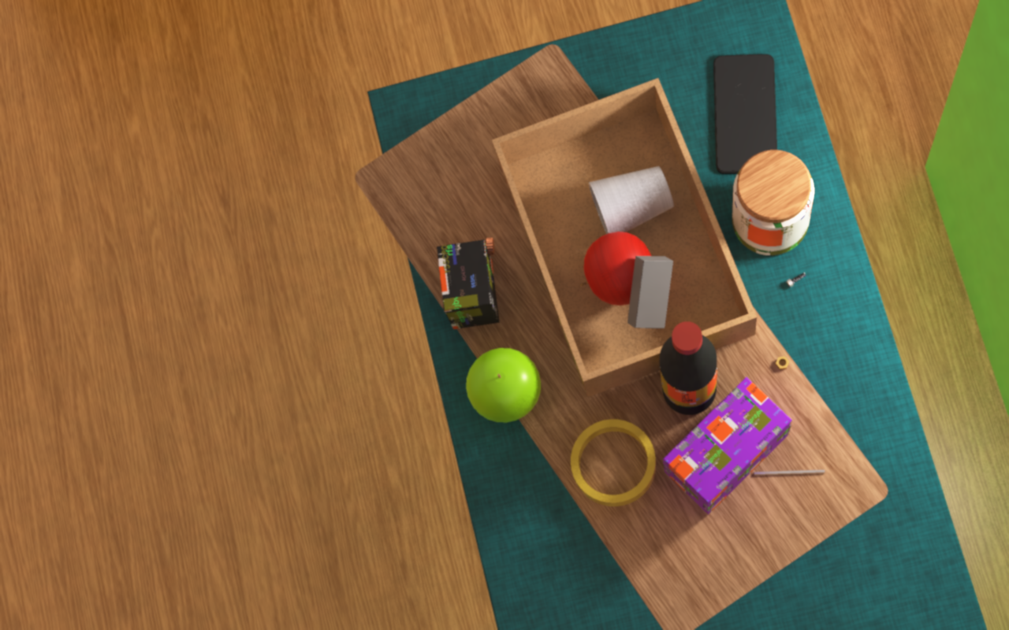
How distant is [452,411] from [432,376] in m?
0.938

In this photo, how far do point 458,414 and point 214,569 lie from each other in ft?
3.367

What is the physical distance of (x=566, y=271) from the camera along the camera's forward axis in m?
2.105

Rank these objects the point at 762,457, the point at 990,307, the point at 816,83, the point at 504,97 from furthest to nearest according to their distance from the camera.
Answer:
1. the point at 816,83
2. the point at 990,307
3. the point at 504,97
4. the point at 762,457

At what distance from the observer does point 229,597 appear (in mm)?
2953

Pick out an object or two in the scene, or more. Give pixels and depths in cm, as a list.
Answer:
- block (649, 291): 200.1 cm

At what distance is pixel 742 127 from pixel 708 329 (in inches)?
10.66

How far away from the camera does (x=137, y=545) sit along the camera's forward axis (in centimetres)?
299.2

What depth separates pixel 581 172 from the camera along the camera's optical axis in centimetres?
213.5

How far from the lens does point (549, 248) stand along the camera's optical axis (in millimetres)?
2114

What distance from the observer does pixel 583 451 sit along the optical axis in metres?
2.050

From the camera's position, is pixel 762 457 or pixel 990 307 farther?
pixel 990 307

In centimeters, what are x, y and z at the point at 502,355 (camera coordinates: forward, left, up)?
(201.8, 0.2, -4.4)

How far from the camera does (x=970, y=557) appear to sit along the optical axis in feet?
9.336

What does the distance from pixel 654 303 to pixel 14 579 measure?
1449 mm

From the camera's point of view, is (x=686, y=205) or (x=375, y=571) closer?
(x=686, y=205)

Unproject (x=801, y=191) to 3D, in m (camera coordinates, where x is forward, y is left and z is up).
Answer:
(1.974, -0.318, 0.132)

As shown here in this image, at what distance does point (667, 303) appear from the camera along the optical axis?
6.602 feet
